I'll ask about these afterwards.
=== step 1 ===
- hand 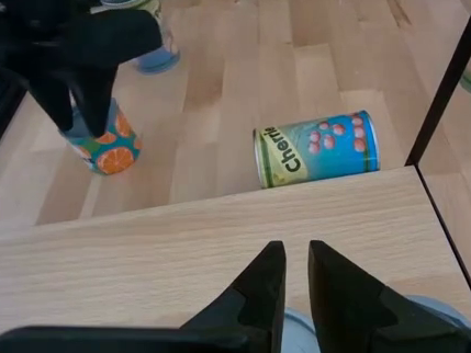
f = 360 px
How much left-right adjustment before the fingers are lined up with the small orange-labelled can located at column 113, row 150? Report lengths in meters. 0.17 m left
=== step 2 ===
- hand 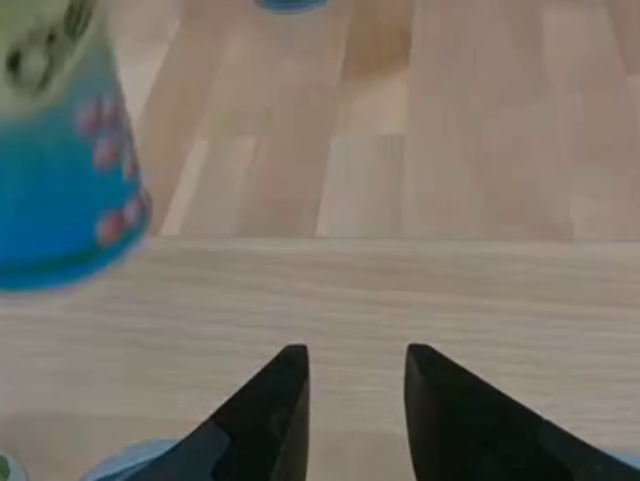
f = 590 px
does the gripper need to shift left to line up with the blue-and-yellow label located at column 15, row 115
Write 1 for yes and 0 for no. 1
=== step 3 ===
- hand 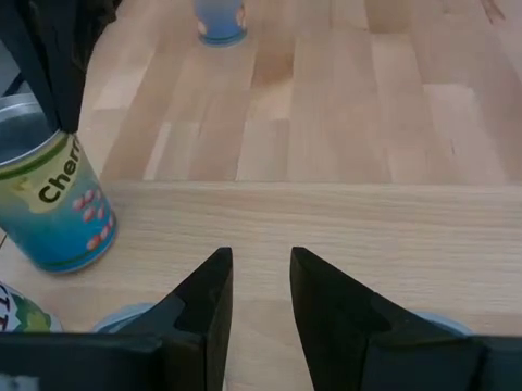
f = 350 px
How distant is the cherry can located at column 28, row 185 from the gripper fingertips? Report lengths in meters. ~0.14 m
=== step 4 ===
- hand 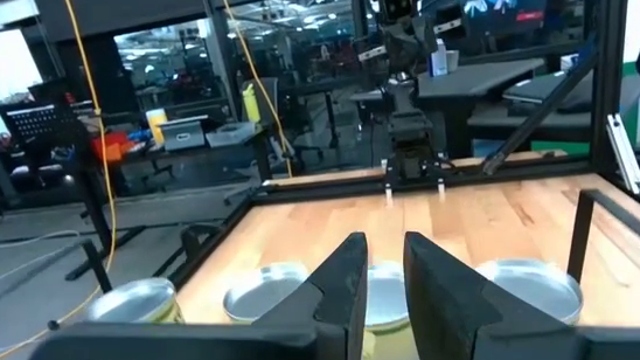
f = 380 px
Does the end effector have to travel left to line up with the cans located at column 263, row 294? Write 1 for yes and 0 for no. 1
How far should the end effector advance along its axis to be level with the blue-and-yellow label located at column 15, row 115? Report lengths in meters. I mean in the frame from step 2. ~0.06 m
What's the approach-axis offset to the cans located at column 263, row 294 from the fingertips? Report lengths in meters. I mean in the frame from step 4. ~0.14 m
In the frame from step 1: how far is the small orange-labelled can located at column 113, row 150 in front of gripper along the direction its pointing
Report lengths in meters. ~0.27 m
